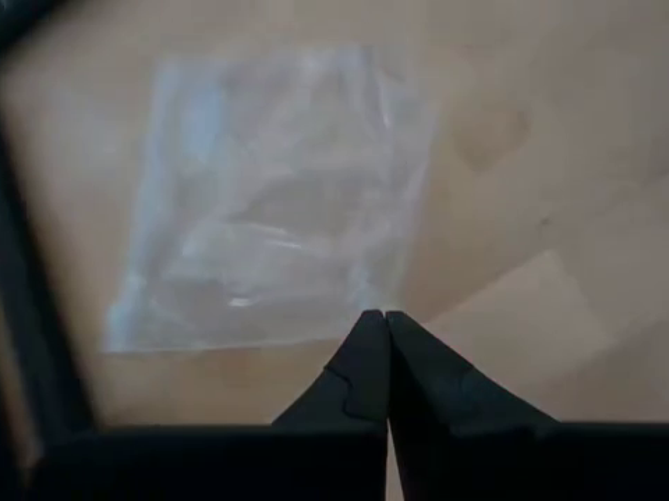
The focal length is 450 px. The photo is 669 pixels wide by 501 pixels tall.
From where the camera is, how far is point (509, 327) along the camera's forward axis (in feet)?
0.602

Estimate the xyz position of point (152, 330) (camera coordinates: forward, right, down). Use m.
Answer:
(0.232, -0.093, 0.041)

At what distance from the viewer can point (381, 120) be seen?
219mm

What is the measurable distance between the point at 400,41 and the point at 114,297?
0.200 metres

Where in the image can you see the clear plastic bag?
[269,195]

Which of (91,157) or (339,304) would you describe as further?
(91,157)

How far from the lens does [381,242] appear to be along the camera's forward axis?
0.207 metres

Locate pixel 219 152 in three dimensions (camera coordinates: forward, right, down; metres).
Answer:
(0.243, -0.061, -0.053)

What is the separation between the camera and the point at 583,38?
0.199m

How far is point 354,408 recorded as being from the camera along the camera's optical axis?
6.1 cm

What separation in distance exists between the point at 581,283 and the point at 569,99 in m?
0.081

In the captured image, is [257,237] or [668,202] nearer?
[668,202]

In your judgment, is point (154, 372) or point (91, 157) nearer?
point (154, 372)

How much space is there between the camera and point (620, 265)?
0.176m

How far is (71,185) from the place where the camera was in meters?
0.269

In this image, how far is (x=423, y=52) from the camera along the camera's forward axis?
0.221 metres

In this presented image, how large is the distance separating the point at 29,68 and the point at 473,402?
0.356 m

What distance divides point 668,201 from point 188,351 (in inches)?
8.72
